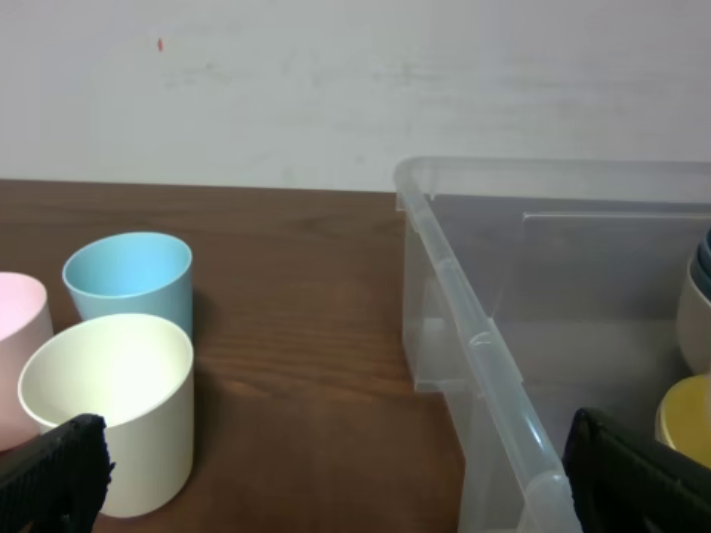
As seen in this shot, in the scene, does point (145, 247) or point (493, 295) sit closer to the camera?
point (145, 247)

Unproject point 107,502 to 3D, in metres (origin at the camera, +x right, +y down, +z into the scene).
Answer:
(-0.123, 0.118, 0.230)

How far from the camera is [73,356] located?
239 millimetres

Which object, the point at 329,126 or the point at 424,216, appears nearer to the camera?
the point at 424,216

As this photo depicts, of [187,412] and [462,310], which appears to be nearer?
[462,310]

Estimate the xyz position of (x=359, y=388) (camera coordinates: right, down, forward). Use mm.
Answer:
(2, 84, 331)

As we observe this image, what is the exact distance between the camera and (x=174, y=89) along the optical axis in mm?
545

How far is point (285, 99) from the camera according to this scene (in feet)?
1.819

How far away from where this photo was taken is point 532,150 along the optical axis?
0.589 meters

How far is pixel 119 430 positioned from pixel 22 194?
0.500m

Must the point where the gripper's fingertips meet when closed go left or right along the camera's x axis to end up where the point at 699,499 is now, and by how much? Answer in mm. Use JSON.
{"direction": "right", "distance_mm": 51}

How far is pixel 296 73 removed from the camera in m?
0.539

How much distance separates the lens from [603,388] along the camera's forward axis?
0.343m

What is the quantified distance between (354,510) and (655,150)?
1.829ft

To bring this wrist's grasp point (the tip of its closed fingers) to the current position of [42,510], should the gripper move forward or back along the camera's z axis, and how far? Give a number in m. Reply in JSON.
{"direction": "back", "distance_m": 0.023}

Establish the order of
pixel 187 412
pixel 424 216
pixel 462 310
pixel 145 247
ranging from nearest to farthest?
pixel 462 310 < pixel 187 412 < pixel 424 216 < pixel 145 247

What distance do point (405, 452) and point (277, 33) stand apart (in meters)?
0.444

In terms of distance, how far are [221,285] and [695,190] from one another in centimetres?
37.7

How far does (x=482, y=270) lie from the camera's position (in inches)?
14.64

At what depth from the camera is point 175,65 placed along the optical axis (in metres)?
0.532

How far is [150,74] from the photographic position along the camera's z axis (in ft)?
1.760

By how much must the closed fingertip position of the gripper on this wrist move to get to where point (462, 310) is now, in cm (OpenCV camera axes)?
(4.8, -1.7, 9.5)

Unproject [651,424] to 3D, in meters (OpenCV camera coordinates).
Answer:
(0.190, 0.102, 0.319)

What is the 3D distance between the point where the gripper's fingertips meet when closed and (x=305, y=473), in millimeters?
198

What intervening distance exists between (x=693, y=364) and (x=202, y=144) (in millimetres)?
528

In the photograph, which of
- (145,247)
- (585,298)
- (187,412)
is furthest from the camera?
(585,298)

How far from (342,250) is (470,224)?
16.8 centimetres
